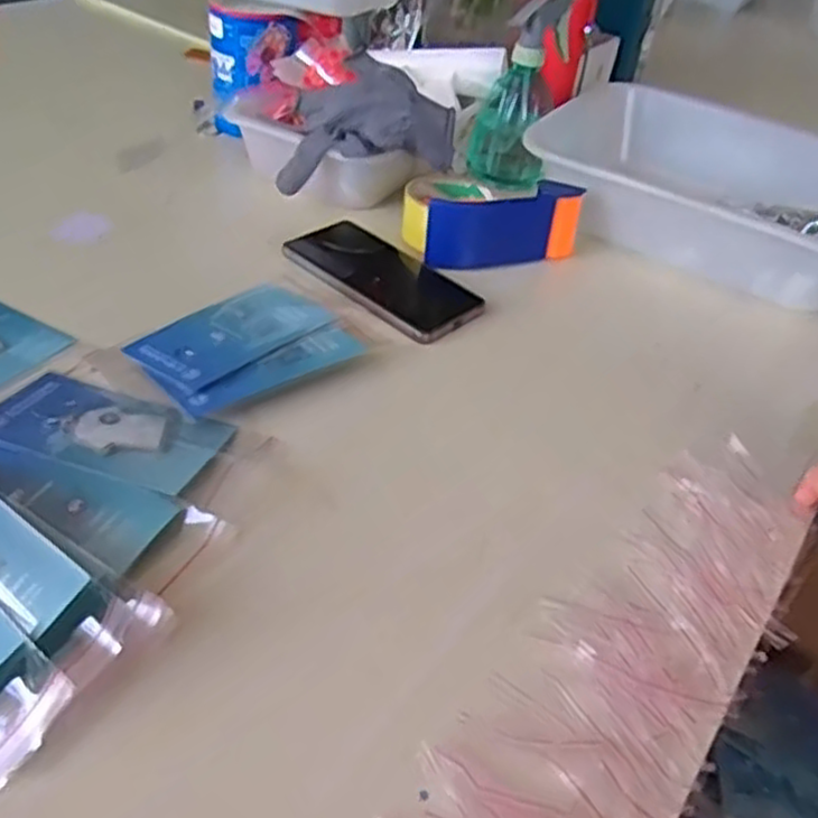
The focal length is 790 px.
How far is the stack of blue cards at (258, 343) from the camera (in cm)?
55.8
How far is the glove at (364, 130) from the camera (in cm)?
72.6
